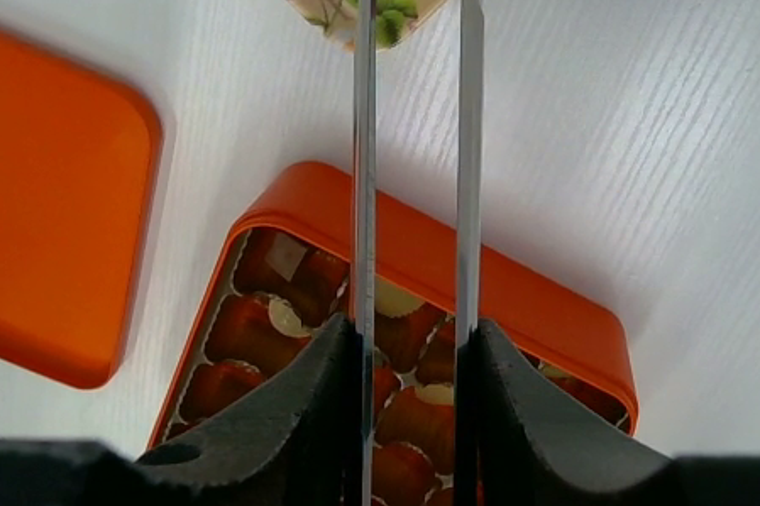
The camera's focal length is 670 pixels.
With respect to the orange box at (278, 285), the lid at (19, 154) is positioned to the left in the frame.
The answer for where the orange box at (278, 285) is vertically in the image relative to the lid is down.
